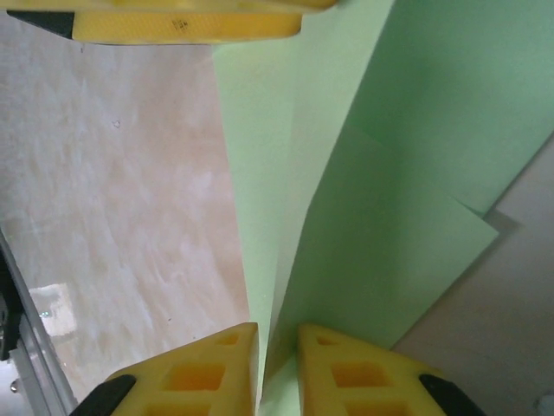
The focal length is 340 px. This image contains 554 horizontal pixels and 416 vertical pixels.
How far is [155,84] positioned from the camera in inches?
5.42

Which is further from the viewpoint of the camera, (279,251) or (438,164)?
(279,251)

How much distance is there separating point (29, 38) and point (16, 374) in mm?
279

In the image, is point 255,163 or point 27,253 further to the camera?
point 27,253

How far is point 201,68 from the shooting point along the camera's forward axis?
119 millimetres

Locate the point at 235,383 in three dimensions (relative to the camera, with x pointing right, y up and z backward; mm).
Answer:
(-8, -31, -62)

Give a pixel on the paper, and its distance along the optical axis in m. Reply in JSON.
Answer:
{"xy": [407, 251], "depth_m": 0.074}

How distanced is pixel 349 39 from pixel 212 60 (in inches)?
2.13

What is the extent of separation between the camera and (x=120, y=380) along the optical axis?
2.47 inches

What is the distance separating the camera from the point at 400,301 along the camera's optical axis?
0.076 metres

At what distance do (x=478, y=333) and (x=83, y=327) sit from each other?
0.681 feet

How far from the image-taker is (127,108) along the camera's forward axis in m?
0.153

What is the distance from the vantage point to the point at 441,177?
6.9 centimetres

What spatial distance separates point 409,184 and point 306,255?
0.031 metres

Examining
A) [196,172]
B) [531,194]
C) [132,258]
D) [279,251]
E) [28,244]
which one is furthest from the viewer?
[28,244]

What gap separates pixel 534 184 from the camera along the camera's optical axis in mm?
61

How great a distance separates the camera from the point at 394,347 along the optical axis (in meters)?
0.079

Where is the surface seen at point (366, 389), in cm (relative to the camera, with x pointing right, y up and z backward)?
(1.6, -3.2, -6.0)
